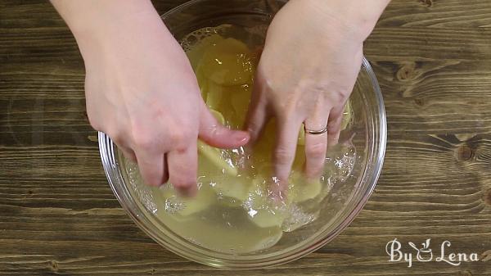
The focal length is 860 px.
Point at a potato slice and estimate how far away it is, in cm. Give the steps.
Pixel: (186, 202)
Opposite edges: (164, 202), (215, 200)
Span in the image = sqrt((215 - 164)^2 + (202 - 200)^2) = 51 px
Physical span ≈ 4.7 cm
Depth = focal length * physical span / span in the image = 860 * 4.7 / 51 = 79.3 cm
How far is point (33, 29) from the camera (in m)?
0.854
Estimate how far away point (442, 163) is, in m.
0.825
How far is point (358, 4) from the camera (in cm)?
69.1
